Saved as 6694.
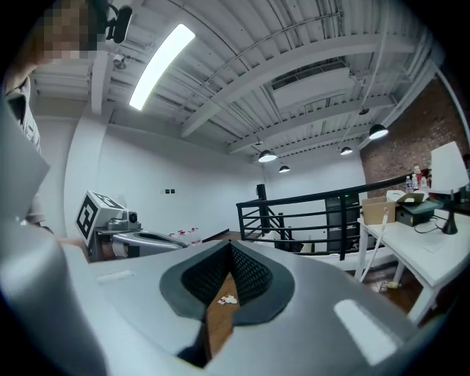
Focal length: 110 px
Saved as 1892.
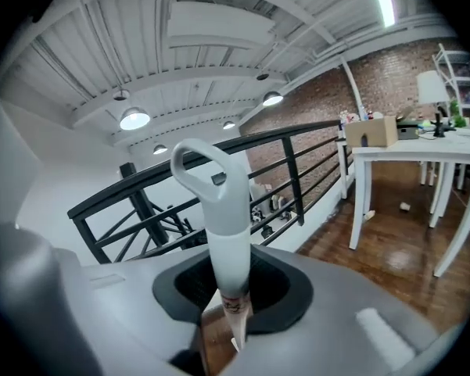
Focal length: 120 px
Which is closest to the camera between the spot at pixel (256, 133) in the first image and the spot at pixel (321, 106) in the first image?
the spot at pixel (321, 106) in the first image
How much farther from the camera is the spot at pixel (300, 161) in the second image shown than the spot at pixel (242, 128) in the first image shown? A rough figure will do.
0.9 m
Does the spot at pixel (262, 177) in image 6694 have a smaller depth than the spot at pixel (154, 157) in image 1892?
no
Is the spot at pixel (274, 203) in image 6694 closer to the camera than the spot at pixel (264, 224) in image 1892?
no
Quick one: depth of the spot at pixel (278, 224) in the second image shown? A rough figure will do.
5.4 m
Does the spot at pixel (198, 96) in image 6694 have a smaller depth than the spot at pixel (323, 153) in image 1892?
yes
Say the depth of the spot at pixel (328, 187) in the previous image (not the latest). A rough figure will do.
4.9 m
